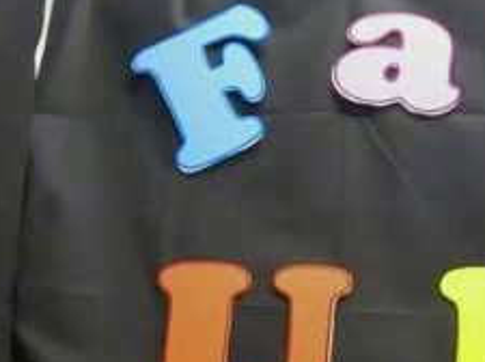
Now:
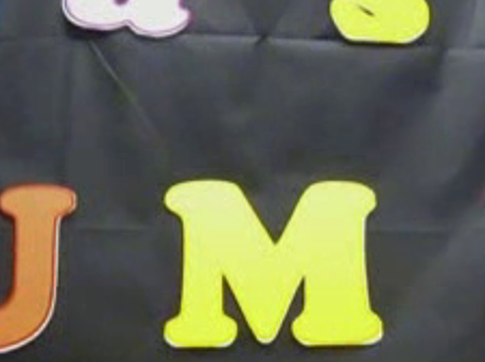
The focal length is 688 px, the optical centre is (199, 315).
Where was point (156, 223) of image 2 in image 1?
[431, 308]
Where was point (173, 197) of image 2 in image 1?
[448, 283]
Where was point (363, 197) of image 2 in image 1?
out of view
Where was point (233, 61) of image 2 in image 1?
out of view
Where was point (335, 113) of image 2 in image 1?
out of view
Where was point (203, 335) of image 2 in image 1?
out of view
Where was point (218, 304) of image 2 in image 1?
out of view
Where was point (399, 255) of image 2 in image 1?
out of view
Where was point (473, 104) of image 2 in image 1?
out of view
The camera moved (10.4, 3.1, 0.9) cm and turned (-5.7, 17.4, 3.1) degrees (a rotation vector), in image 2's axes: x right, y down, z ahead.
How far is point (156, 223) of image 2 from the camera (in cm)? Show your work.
Match in image 1: (431, 308)
Lens distortion: too large to triangulate
Depth by eye ≈ 101.0 cm
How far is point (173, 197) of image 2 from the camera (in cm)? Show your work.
Match in image 1: (448, 283)
Lens distortion: too large to triangulate
Depth by eye ≈ 101.1 cm
